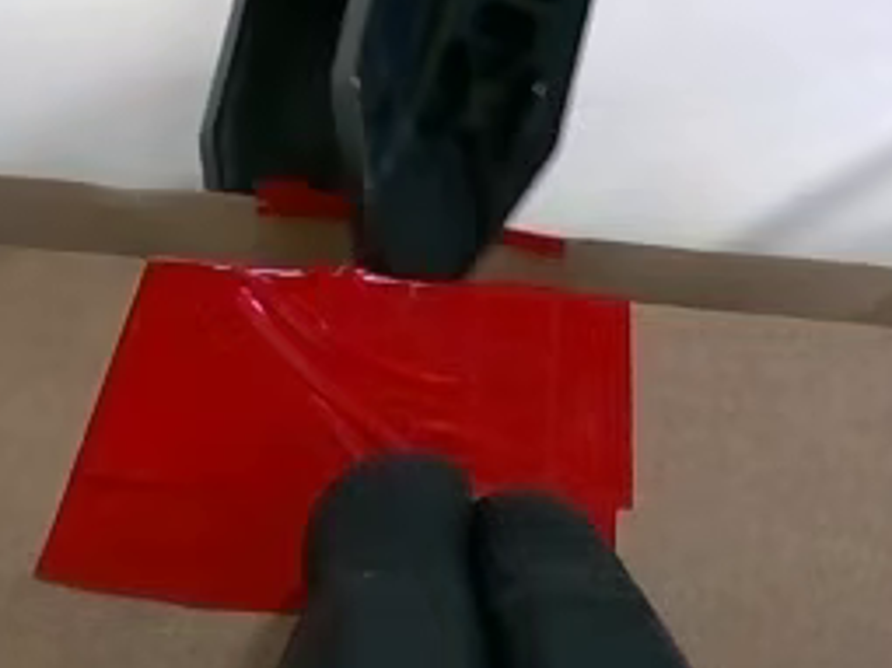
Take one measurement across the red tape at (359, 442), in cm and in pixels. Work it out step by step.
True size ≈ 4.6 cm
Edge pixels: (88, 430), (626, 455)
Apparent size = √((626 - 88)² + (455 - 430)²) = 539 px
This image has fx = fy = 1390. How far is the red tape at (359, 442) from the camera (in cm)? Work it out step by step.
Depth = focal length × true size / apparent size = 1390 × 4.6 / 539 = 11.9 cm
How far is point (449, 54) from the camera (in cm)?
14.6
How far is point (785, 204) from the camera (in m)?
0.227
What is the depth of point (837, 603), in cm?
10.9
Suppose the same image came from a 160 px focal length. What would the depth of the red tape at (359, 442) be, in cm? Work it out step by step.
Depth = focal length × true size / apparent size = 160 × 4.6 / 539 = 1.4 cm
